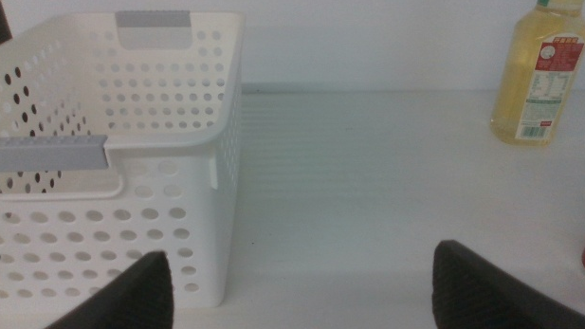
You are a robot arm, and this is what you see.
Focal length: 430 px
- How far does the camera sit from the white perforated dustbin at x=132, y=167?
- 23.2 centimeters.
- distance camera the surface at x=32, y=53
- 36.4 centimeters.
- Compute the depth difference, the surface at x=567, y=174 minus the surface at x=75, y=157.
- 21.3 centimeters.
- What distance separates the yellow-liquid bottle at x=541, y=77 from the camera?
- 44.9 centimeters.
